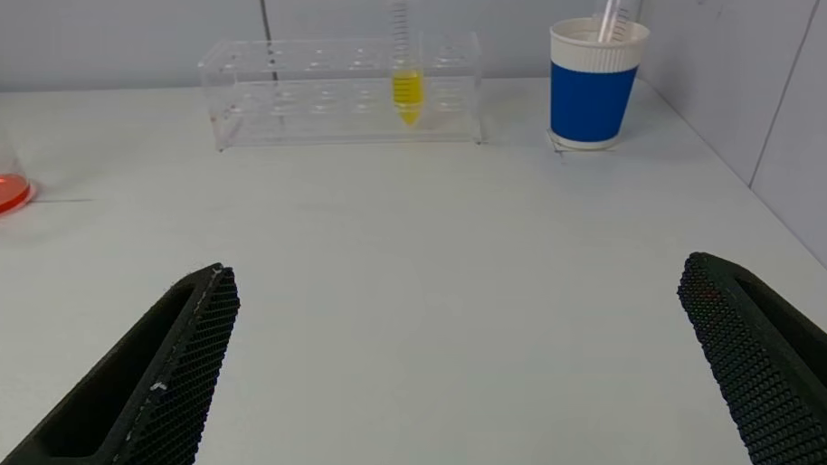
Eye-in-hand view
narrower than 8cm, the paper cup seen at 592,66? Answer yes or no.
Answer: Yes
Give me the depth of the paper cup seen at 592,66.
Answer: ~45.2cm
